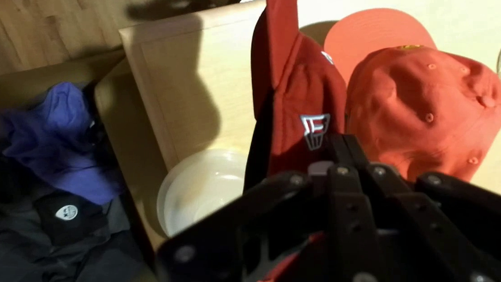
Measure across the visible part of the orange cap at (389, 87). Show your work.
Physical span: about 22.0 cm
Opposite edges: (325, 45), (487, 151)
Span in pixels = sqrt((487 - 325)^2 + (151 - 45)^2) = 194 px
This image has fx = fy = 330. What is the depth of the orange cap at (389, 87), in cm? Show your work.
Distance = focal length * physical span / span in pixels = 330 * 22.0 / 194 = 37.4 cm
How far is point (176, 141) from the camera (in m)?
0.56
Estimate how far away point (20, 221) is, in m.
0.69
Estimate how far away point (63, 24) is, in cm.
117.4
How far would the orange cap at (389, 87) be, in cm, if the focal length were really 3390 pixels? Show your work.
Distance = focal length * physical span / span in pixels = 3390 * 22.0 / 194 = 384.4 cm
